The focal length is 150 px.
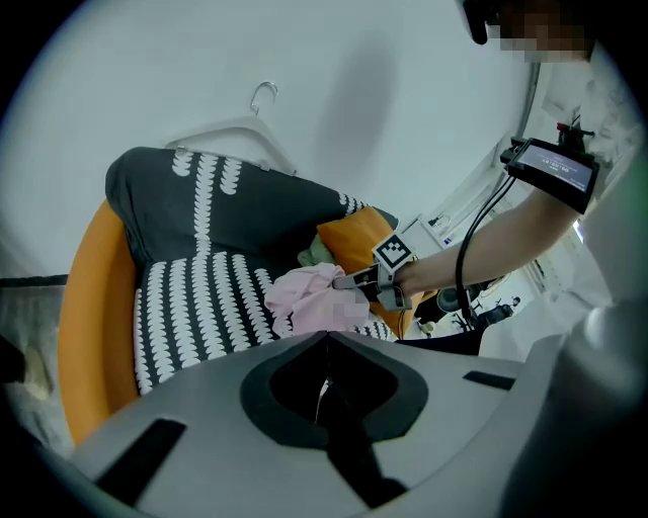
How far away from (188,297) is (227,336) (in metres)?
0.15

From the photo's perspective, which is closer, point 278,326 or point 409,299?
point 409,299

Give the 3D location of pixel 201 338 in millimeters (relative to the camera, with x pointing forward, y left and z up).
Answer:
(279, 296, -186)

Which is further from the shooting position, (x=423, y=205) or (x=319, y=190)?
(x=423, y=205)

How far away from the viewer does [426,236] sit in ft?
4.50

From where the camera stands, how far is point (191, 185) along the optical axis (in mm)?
282

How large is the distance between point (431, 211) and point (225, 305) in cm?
199.6

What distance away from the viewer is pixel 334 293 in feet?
1.17

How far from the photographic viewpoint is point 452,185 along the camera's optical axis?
1.20 meters

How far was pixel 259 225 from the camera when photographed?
48.0cm

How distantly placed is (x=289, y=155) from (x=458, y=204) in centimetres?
341.9

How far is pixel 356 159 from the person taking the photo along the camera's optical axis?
1.775 ft

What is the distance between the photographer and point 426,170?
81.3cm

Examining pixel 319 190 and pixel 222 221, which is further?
pixel 319 190

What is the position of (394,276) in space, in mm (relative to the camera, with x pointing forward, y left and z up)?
(285, -133, -32)

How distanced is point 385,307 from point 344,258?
277 millimetres

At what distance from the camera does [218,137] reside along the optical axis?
0.27 meters
